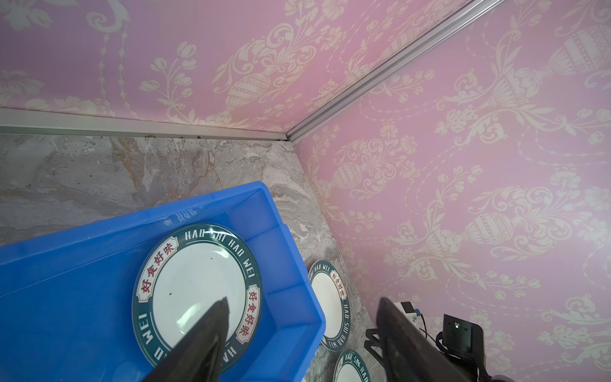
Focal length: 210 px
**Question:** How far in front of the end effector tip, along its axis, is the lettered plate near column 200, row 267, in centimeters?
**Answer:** Approx. 16.2 cm

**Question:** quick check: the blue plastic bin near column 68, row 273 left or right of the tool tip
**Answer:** Left

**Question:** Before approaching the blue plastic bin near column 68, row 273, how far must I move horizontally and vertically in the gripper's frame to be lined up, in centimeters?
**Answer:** Left: 22.5 cm, down: 7.5 cm

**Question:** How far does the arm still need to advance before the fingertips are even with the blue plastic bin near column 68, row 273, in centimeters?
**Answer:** Approx. 9.1 cm

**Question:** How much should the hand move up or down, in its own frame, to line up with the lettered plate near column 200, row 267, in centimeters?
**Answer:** Down: 14.0 cm

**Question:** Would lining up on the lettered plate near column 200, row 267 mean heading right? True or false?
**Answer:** False

